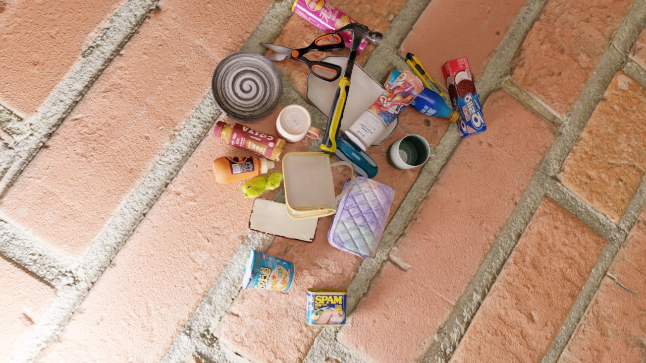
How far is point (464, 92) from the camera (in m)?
1.220
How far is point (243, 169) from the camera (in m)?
1.108
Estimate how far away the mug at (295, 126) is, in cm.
114.4
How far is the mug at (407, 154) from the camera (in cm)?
118.7
